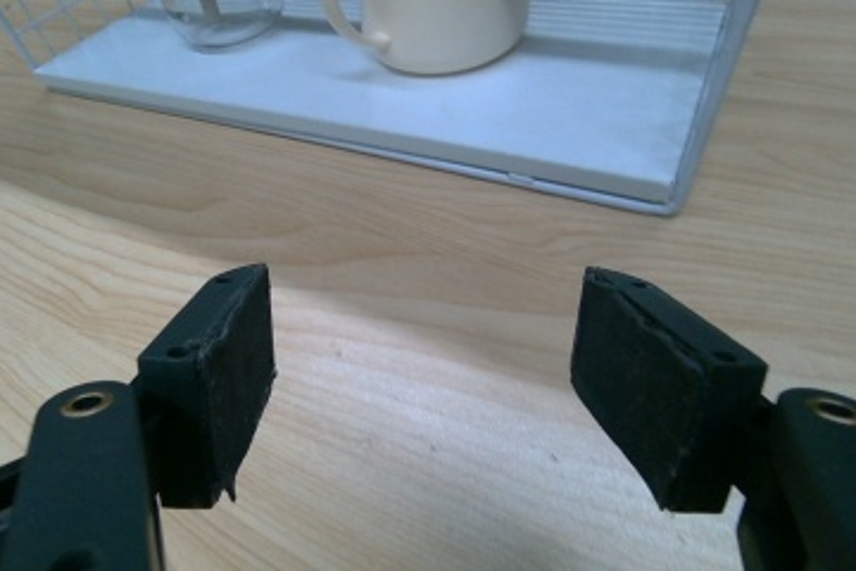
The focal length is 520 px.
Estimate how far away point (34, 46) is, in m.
0.41
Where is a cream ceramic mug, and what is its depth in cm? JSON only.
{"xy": [429, 36], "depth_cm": 23.6}
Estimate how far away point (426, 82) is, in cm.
25.1
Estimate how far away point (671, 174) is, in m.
0.19
